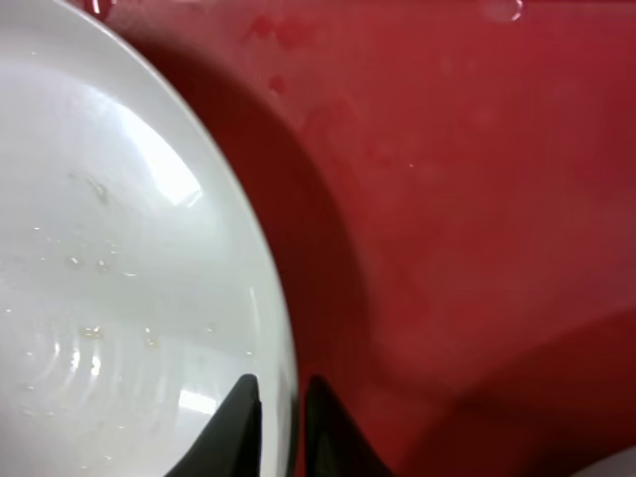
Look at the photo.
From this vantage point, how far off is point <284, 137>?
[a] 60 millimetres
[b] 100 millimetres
b
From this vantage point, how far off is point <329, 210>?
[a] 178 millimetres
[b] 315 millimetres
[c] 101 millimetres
c
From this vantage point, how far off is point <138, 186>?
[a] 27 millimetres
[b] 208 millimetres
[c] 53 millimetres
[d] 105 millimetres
d
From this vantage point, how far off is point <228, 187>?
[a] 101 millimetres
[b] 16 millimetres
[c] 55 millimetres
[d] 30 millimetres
a
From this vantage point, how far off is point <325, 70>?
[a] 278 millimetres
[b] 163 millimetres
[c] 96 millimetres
c
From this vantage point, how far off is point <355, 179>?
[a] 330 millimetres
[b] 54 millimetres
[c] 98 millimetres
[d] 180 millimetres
c
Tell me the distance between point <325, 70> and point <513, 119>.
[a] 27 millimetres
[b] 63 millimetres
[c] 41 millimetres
c
